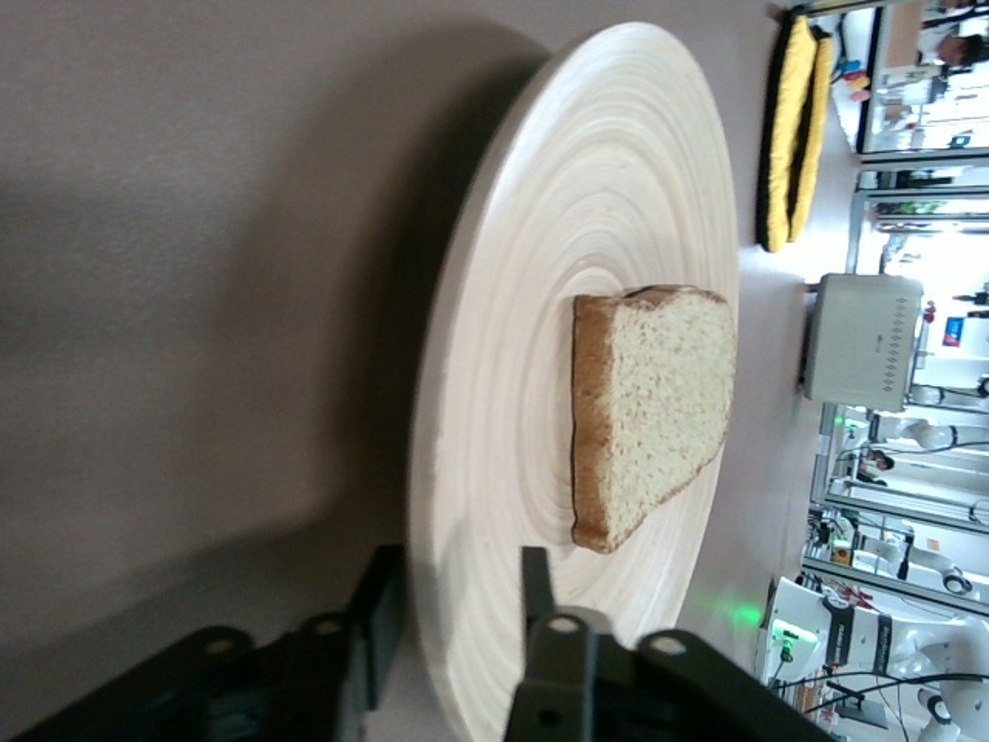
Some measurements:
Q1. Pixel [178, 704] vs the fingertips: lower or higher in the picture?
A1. In the picture, pixel [178, 704] appears lower than the fingertips.

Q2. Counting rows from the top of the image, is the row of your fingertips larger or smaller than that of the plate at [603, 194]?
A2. The row number is larger for the fingertips.

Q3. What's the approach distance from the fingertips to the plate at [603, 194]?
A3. Moving straight along its axis, the tool tip reaches the level of the plate at [603, 194] after 9.8 cm.

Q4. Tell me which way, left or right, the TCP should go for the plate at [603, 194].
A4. To reach the plate at [603, 194], the hand has to go right.

